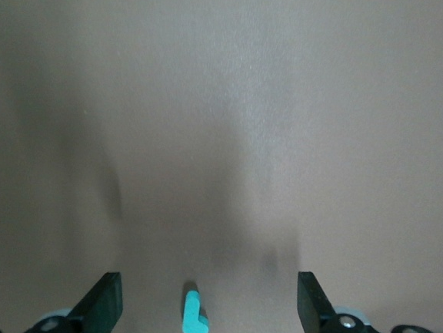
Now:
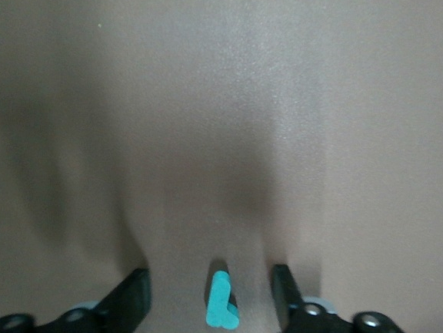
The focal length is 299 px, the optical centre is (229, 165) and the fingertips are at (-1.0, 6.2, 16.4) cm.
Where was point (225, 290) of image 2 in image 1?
[195, 306]
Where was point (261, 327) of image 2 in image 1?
[228, 332]
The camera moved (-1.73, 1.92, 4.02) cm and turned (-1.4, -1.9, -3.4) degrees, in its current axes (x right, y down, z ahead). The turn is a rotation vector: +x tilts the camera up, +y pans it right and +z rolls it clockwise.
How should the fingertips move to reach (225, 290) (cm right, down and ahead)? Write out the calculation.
In image 1: (195, 306)
Lens distortion: small
With the camera's turn undone = (195, 306) rotated by (1.4, 1.9, 3.4) degrees = (197, 295)
Disparity in x = 197 − 225 = -28 px
Pixels from centre = 197 − 229 = -32 px
Depth = (focal length × move right − pixels from centre × move ahead) / disparity = (299 × (-1.73) − (-32) × 4.02) / (-28) = (-517.27 − (-128.64)) / (-28) = -388.63 / (-28) = 13.9 cm
Right of the camera = (x − centre x) × depth / focal length = (225 − 229) × 13.9 / 299 = -0.2 cm
Down from the camera = (y − centre y) × depth / focal length = (290 − 165) × 13.9 / 299 = 5.8 cm
Offset = (right, down, depth) − fingertips = (-0.2, 5.8, 13.9) − (-1.0, 6.2, 16.4) = (0.8, -0.4, -2.5) cm
Would the fingertips close on that exact spot? yes
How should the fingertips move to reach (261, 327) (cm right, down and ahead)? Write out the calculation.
In image 1: (228, 332)
Lens distortion: small
With the camera's turn undone = (228, 332) rotated by (1.4, 1.9, 3.4) degrees = (228, 322)
Disparity in x = 228 − 261 = -33 px
Pixels from centre = 228 − 229 = -1 px
Depth = (focal length × move right − pixels from centre × move ahead) / disparity = (299 × (-1.73) − (-1) × 4.02) / (-33) = (-517.27 − (-4.02)) / (-33) = -513.25 / (-33) = 15.6 cm
Right of the camera = (x − centre x) × depth / focal length = (261 − 229) × 15.6 / 299 = 1.7 cm
Down from the camera = (y − centre y) × depth / focal length = (327 − 165) × 15.6 / 299 = 8.5 cm
Offset = (right, down, depth) − fingertips = (1.7, 8.5, 15.6) − (-1.0, 6.2, 16.4) = (2.7, 2.3, -0.8) cm
Would the fingertips close on that exact spot? no
